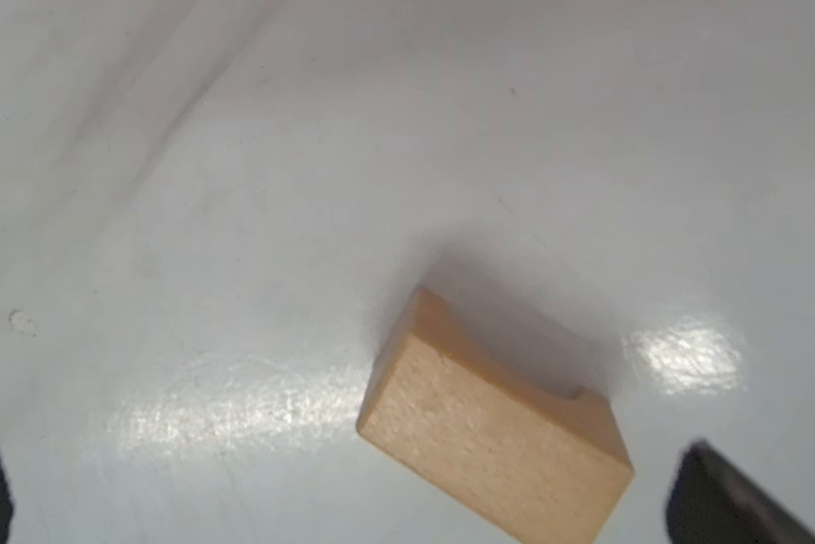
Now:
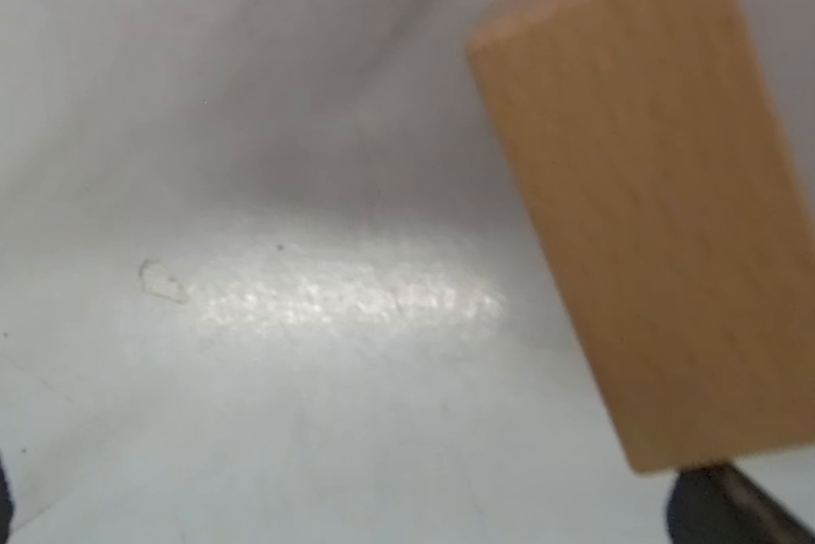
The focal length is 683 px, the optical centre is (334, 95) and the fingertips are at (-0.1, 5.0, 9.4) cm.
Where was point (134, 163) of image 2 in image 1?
[6, 244]
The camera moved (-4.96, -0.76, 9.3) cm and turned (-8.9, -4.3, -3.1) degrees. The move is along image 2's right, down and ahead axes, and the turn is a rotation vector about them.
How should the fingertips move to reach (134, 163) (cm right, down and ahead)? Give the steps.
Match in image 1: (6, 244)
Lens distortion: small
Without the rotation = (6, 244) rotated by (8.9, 4.3, 3.1) degrees = (68, 117)
Parallax in x = 68 − 134 = -66 px
Pixels from centre = 68 − 334 = -266 px
Depth = (focal length × move right − pixels from centre × move ahead) ÷ parallax = (683 × (-4.96) − (-266) × 9.3) ÷ (-66) = (-3387.68 − (-2473.8)) ÷ (-66) = -913.88 ÷ (-66) = 13.8 cm
Right of the camera = (x − centre x) × depth ÷ focal length = (134 − 334) × 13.8 ÷ 683 = -4.0 cm
Down from the camera = (y − centre y) × depth ÷ focal length = (163 − 95) × 13.8 ÷ 683 = 1.4 cm
From the fingertips = (right, down, depth) − fingertips = (-4.0, 1.4, 13.8) − (-0.1, 5.0, 9.4) = (-3.9, -3.6, 4.4) cm
Between the fingers? no
